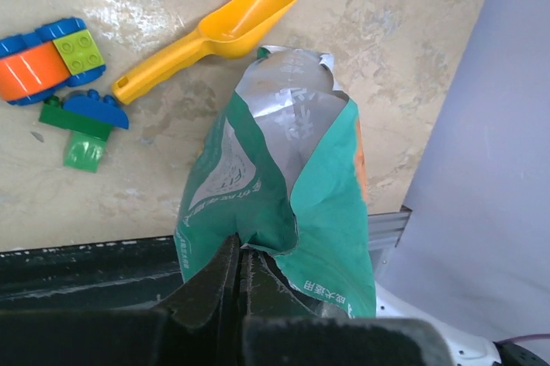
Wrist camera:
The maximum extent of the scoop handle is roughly 11.3 centimetres.
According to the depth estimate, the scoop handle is 35.3 centimetres from the camera.
